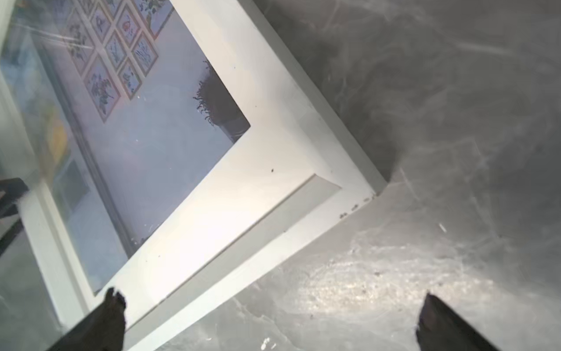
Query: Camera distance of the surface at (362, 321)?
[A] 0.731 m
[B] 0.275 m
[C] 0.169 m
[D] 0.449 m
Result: [C] 0.169 m
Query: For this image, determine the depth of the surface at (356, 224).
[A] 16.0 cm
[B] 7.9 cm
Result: [A] 16.0 cm
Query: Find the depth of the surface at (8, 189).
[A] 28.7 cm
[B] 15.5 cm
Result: [A] 28.7 cm
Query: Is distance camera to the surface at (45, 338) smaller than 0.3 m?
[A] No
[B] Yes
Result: [A] No
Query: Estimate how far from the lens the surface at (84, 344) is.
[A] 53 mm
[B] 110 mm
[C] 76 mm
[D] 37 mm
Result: [C] 76 mm
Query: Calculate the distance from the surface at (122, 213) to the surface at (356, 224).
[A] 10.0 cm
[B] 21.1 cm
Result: [B] 21.1 cm
